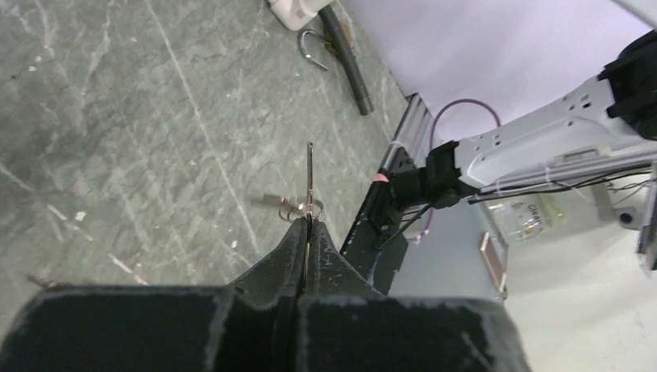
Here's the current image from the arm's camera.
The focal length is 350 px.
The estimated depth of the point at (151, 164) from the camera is 12.8 inches.
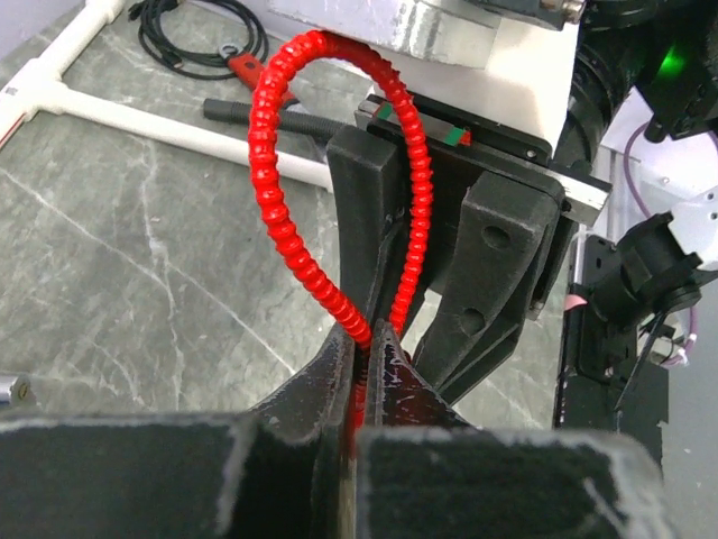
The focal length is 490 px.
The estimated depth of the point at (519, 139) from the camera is 5.1 inches.
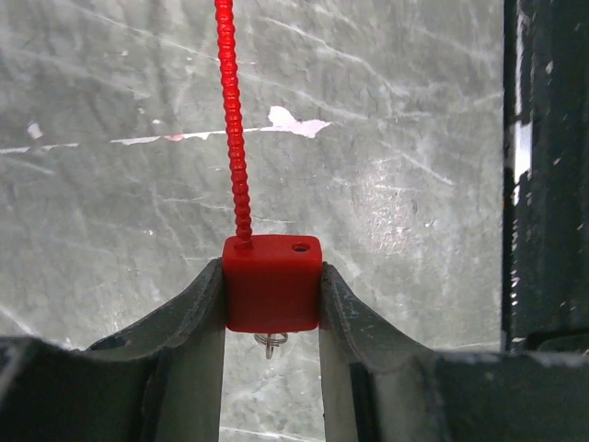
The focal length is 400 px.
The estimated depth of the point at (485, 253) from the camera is 9.5 inches.
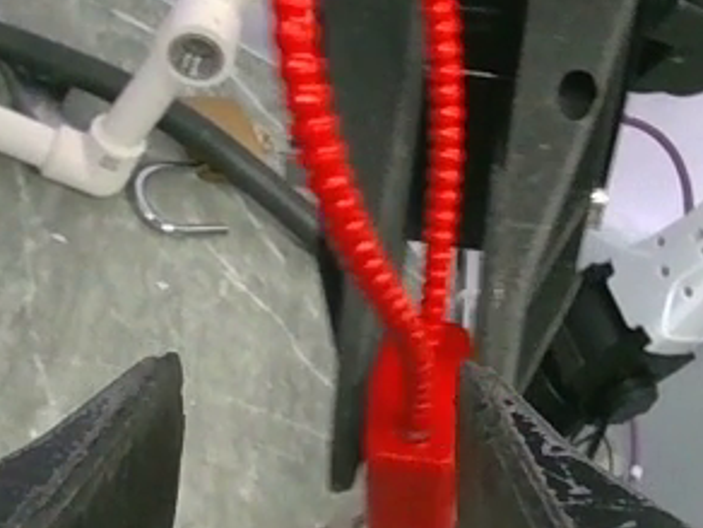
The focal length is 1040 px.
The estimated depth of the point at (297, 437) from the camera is 24.5 inches.
